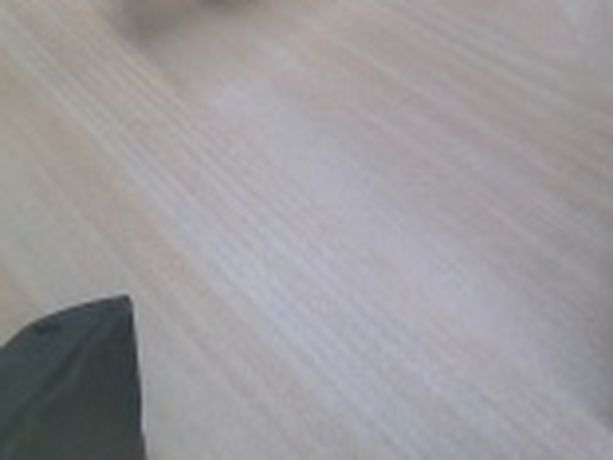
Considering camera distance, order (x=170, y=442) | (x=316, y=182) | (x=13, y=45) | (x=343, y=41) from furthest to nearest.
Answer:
(x=13, y=45), (x=343, y=41), (x=316, y=182), (x=170, y=442)

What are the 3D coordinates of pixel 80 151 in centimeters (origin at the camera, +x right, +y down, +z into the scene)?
(-5.2, -1.8, 20.7)

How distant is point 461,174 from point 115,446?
0.11 meters

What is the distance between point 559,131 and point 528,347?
53 millimetres

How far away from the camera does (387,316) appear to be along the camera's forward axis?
6.52 inches

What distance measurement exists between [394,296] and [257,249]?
0.104 ft

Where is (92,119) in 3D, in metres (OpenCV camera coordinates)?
(-0.050, -0.026, 0.212)

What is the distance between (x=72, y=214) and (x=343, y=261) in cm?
6.4

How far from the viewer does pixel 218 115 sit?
205 mm

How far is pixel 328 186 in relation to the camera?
0.19m

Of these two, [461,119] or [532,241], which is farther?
[461,119]

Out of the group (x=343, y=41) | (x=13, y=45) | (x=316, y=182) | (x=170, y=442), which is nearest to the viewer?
(x=170, y=442)

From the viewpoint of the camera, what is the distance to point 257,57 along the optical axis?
21.4 centimetres

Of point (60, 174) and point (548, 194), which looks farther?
point (60, 174)

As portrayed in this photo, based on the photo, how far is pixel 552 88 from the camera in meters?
0.19

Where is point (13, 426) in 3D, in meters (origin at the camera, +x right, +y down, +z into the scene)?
(-0.024, 0.016, 0.071)

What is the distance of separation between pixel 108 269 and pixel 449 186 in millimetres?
74

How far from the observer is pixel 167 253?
185 millimetres

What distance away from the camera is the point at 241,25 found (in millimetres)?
221

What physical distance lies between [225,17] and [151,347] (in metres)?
0.09

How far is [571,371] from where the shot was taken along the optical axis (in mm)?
151

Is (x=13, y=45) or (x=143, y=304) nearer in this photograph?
(x=143, y=304)

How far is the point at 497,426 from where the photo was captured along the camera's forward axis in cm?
14.8
